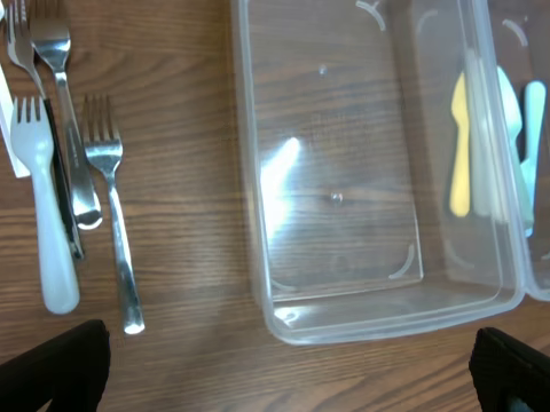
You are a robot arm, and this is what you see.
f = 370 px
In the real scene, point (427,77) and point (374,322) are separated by 27.2 cm, point to point.
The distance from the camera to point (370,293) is 32.3 cm.
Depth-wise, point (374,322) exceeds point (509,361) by 14.4 cm.
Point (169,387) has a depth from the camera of 27.5 cm.
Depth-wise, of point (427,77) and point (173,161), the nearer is point (173,161).
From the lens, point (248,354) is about 29.2 cm away.
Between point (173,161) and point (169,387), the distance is 17.0 cm.
